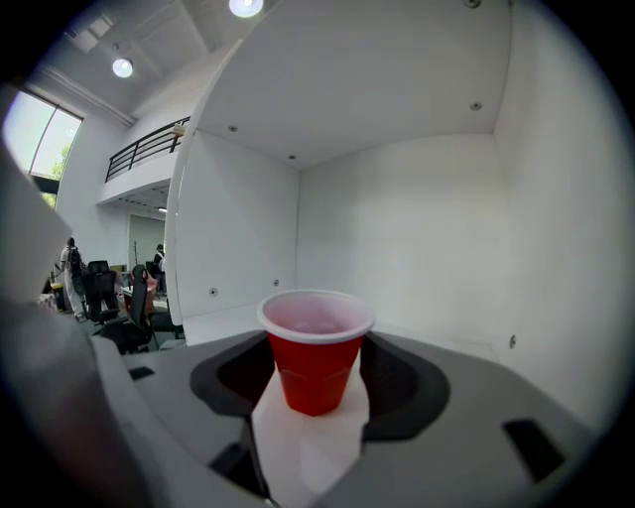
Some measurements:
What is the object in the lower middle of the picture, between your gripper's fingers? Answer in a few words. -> A red cup with a white rim
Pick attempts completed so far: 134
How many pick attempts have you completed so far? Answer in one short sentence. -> I have completed 134 pick attempts so far.
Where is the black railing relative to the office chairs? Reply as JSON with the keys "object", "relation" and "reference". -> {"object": "black railing", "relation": "above", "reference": "office chairs"}
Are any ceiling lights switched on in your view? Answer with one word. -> Yes
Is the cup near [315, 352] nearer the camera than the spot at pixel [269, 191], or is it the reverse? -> the cup near [315, 352]
